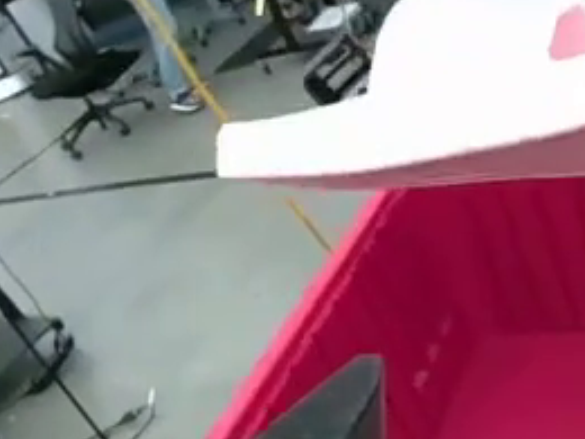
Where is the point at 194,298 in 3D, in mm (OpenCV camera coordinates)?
(-365, 308, 2925)

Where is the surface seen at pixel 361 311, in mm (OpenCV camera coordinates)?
(53, 69, 545)

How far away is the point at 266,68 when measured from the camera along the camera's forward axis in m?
5.01

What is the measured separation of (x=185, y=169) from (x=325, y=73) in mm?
3784

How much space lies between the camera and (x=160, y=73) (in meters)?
5.39

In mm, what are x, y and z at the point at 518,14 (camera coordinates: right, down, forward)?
(72, -66, 227)

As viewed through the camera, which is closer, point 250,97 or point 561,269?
point 561,269

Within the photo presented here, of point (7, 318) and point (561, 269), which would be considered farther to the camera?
point (7, 318)

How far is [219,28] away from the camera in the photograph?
5671 mm

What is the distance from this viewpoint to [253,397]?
46.0 centimetres

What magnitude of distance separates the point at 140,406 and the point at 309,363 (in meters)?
2.10

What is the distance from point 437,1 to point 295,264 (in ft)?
8.32

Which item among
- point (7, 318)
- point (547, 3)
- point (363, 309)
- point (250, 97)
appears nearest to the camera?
point (547, 3)

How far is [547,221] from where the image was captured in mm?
584

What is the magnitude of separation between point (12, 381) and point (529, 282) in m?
2.60

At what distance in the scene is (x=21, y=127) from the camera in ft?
19.72

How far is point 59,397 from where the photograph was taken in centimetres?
273.9

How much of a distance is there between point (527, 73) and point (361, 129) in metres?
0.06

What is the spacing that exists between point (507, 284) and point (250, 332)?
6.439ft

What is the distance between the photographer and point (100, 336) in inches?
117.79

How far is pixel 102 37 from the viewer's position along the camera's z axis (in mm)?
5162

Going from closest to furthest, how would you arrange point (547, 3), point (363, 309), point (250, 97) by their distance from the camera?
point (547, 3), point (363, 309), point (250, 97)

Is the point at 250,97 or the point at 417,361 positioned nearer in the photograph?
the point at 417,361
